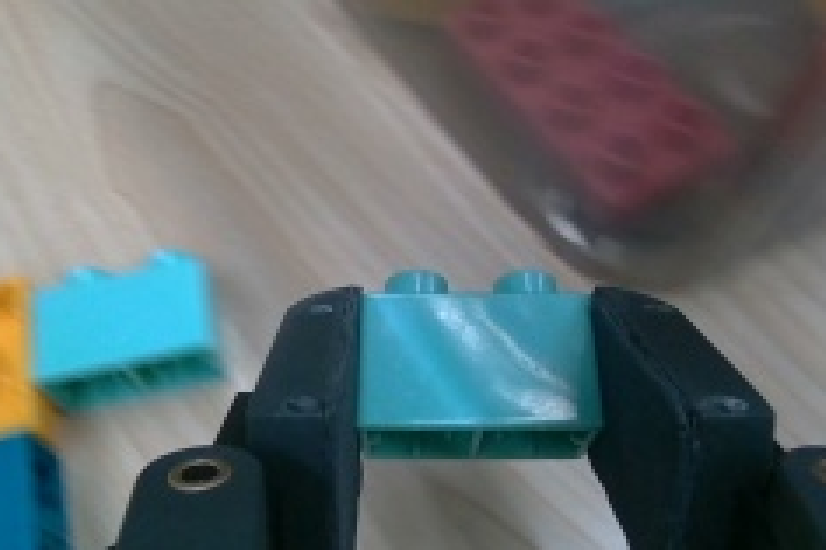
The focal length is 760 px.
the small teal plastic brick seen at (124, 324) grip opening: 2.2 cm.
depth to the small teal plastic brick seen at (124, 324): 13.5 cm.
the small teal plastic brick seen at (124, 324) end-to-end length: 3.2 cm.
